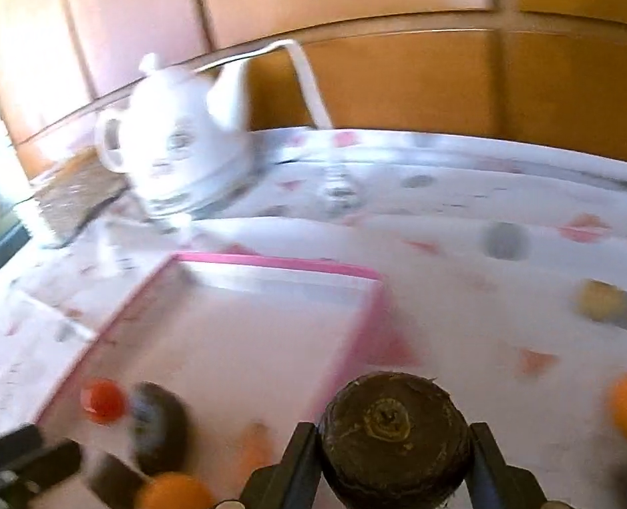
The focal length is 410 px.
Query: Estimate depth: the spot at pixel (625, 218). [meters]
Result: 0.264
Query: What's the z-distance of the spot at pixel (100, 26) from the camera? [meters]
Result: 0.598
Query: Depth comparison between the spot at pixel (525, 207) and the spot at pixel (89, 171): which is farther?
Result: spot at pixel (89, 171)
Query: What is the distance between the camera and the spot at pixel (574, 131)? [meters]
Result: 0.331
